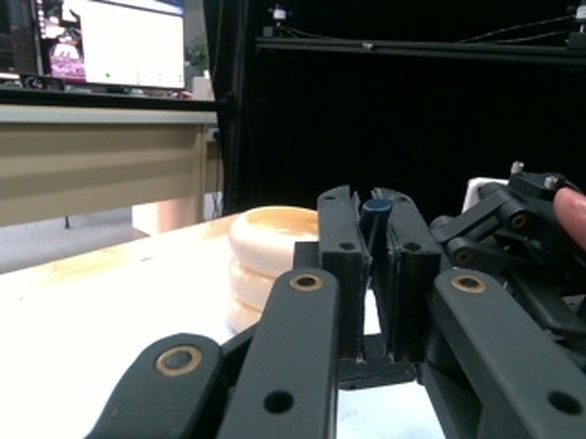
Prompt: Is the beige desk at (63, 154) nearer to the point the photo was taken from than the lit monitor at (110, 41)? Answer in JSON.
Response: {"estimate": true}

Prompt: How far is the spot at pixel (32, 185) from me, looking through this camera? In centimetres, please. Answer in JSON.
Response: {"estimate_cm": 144.2}

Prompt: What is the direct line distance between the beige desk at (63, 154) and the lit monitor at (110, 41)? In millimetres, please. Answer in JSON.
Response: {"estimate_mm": 763}

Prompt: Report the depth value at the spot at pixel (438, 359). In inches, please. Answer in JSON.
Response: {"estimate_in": 3.2}

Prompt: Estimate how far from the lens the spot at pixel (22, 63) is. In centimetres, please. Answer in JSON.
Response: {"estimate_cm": 174.7}

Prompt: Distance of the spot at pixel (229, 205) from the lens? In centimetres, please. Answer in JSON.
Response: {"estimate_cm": 161.6}

